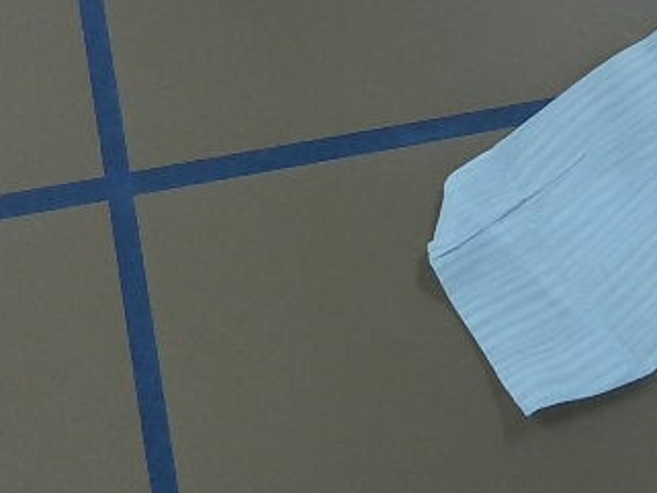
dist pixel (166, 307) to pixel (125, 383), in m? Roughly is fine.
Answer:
0.03
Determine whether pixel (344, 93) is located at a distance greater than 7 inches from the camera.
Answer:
Yep
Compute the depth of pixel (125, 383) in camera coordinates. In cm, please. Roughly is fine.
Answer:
39
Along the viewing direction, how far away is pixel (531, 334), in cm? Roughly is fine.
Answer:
39
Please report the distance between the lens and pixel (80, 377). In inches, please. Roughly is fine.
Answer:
15
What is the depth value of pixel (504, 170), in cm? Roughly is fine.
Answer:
40
